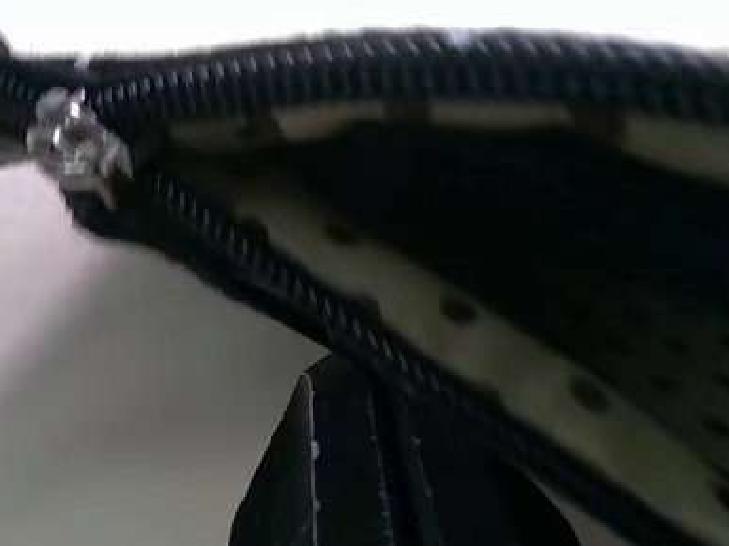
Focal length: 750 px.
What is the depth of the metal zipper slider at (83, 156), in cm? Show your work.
Real span ≈ 1.1 cm
Edge pixels: (39, 103), (115, 195)
Span in pixels = √((115 − 39)² + (195 − 103)²) = 119 px
Depth = focal length × real span ÷ span in pixels = 750 × 1.1 ÷ 119 = 6.9 cm
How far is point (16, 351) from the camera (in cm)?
13.5
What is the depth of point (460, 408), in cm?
6.2
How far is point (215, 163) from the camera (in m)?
0.075
